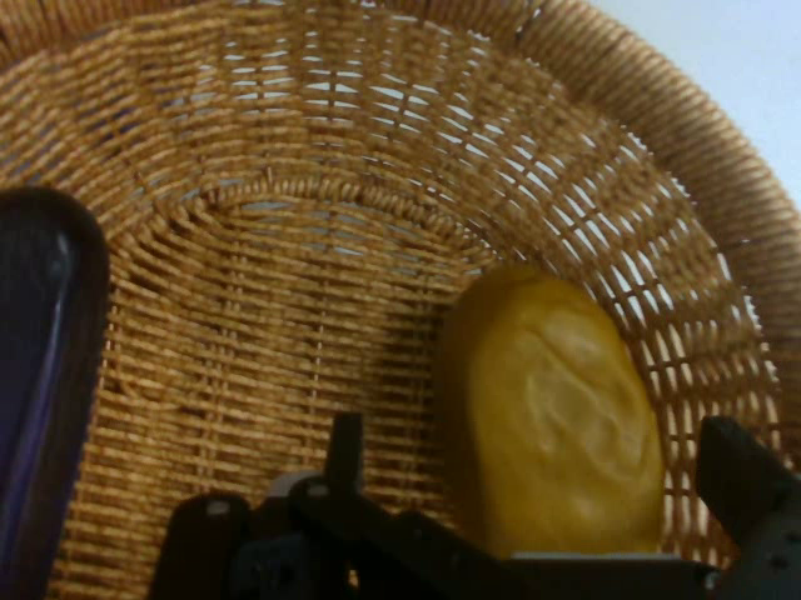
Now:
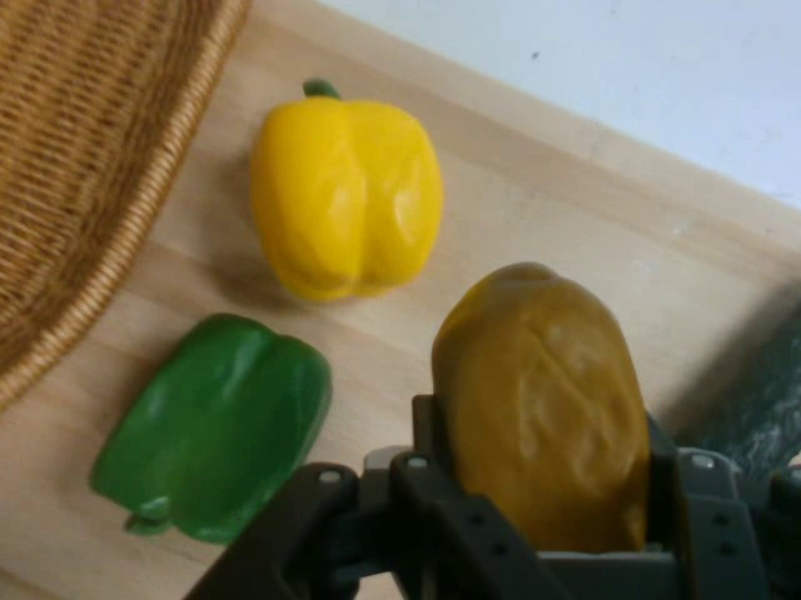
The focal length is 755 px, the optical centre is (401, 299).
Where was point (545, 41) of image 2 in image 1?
out of view
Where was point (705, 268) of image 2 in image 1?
out of view
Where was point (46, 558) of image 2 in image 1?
out of view
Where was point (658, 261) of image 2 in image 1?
out of view
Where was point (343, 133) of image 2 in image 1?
out of view
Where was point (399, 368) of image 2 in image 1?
out of view
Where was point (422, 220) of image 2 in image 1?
out of view
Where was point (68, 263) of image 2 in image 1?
out of view
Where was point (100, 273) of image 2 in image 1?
out of view
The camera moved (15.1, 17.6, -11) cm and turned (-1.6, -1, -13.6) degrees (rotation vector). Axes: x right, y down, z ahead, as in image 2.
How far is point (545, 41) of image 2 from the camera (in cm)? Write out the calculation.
In image 1: out of view, so can't triangulate
Depth by eye ≈ 36.8 cm
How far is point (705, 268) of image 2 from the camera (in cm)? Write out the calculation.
In image 1: out of view, so can't triangulate
Depth by eye ≈ 34.9 cm
